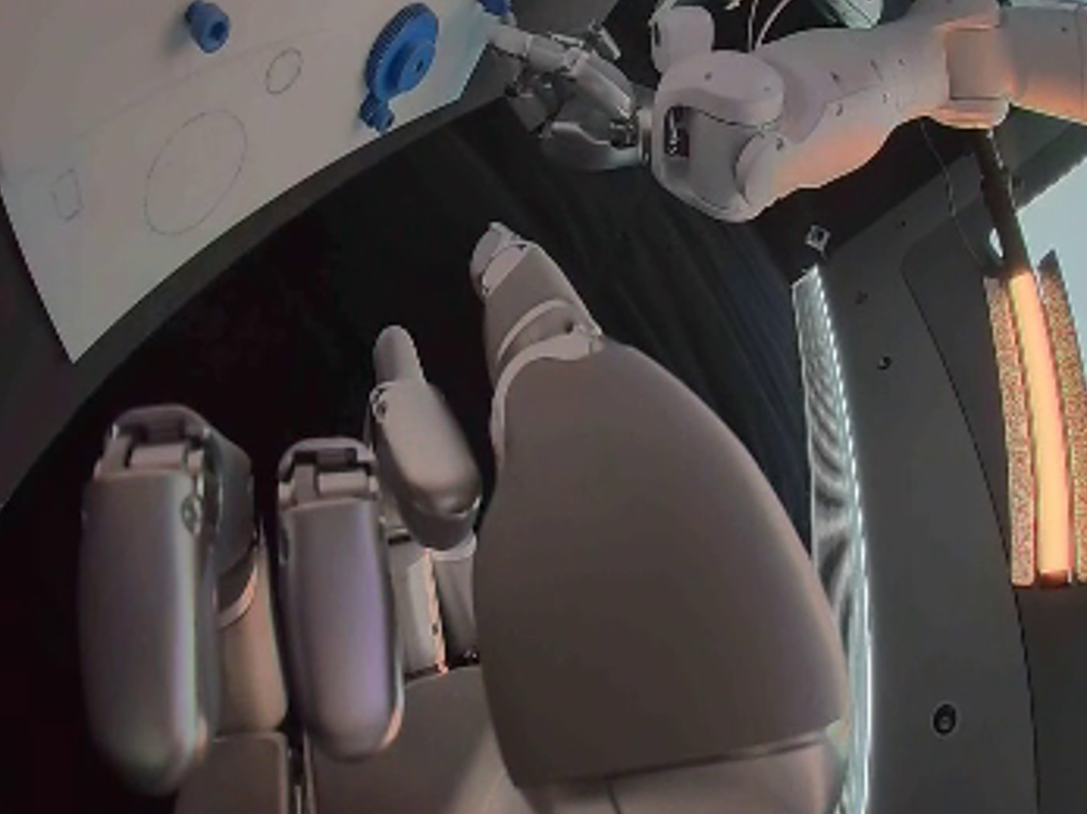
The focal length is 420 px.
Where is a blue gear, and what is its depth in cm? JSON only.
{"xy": [402, 54], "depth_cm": 23.3}
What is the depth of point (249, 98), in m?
0.165
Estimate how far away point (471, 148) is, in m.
0.800
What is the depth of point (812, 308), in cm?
212.4
